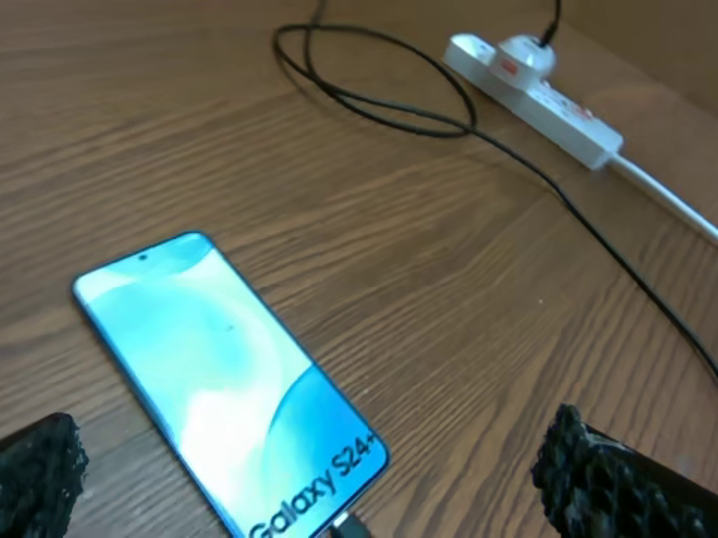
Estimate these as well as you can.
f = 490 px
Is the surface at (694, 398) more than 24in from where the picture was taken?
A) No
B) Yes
A
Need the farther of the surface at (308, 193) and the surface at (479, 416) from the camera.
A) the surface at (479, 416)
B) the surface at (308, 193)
B
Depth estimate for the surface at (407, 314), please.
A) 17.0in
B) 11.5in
B
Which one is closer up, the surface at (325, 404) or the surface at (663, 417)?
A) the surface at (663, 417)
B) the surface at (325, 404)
B
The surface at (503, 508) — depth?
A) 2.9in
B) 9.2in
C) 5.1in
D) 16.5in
B
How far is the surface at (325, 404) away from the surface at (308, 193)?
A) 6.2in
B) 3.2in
A
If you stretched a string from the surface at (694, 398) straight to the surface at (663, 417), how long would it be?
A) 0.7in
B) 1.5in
B
